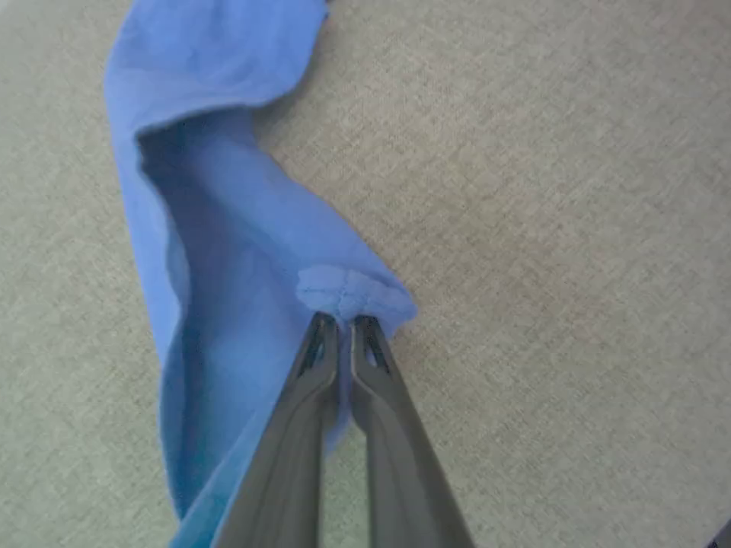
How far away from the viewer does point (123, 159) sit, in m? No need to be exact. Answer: Roughly 0.13 m from the viewpoint.
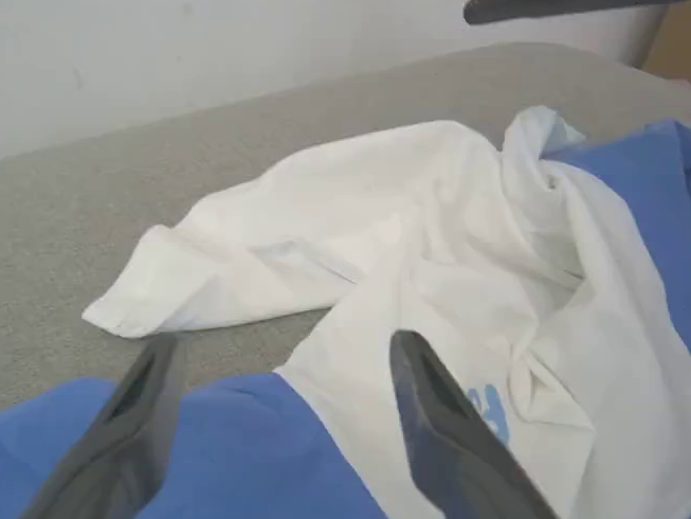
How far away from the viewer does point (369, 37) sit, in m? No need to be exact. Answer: Roughly 0.67 m from the viewpoint.
